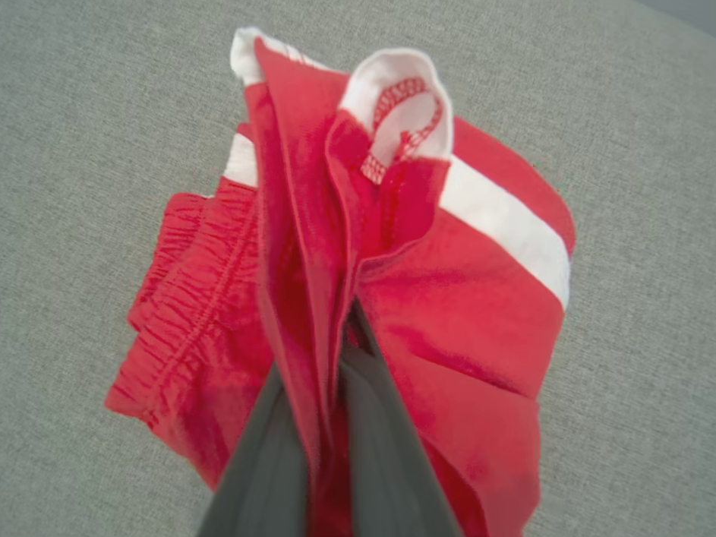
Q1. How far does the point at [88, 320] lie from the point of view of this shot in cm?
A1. 16.2

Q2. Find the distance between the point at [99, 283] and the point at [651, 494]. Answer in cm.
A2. 27.4

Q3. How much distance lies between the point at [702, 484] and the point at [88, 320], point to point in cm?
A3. 29.8

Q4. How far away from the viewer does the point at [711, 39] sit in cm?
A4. 24.1

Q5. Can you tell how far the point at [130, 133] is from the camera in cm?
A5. 17.3

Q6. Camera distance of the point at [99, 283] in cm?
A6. 16.4

